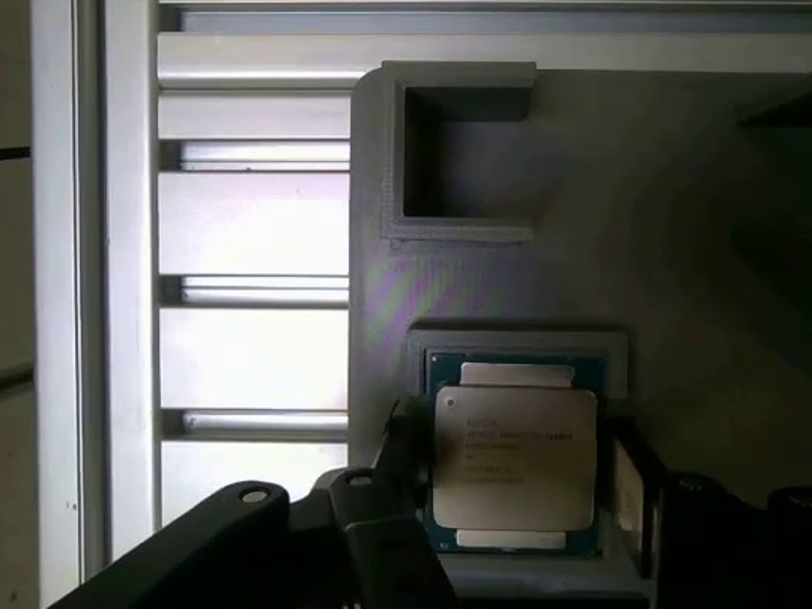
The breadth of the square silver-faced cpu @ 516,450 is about 4.2 centimetres.
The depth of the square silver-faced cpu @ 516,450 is 15.4 centimetres.
